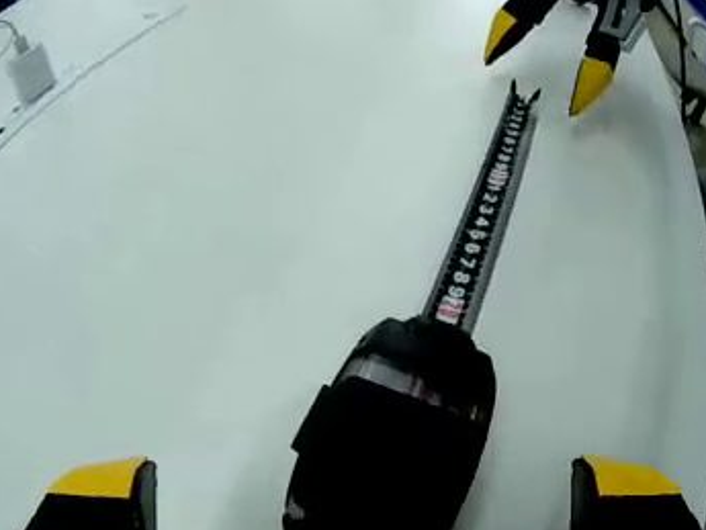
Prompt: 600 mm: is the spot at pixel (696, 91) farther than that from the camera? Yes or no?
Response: Yes.

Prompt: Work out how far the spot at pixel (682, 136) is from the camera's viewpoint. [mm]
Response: 324

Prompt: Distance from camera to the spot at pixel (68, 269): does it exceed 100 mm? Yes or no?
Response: Yes.

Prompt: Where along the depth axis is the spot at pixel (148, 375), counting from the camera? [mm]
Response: 193

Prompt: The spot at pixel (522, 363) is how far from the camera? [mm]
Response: 201

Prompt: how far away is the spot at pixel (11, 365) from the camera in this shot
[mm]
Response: 188

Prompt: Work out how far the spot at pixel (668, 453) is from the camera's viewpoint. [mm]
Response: 167

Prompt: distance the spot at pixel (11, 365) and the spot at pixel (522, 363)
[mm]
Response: 283

